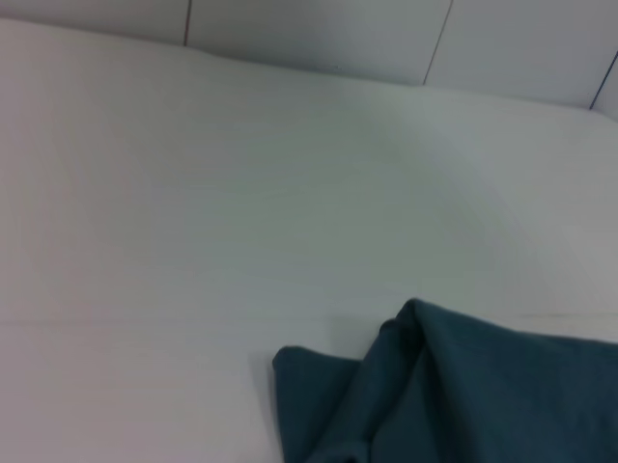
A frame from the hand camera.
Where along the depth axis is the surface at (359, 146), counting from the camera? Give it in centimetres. around 67.8 centimetres
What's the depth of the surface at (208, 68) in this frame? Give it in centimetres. around 79.1 centimetres
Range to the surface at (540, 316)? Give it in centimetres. around 44.9 centimetres
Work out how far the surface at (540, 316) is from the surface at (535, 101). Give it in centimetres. around 73.2 centimetres
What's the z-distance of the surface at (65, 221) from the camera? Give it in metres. around 0.413 metres
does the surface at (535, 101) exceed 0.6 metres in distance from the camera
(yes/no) yes
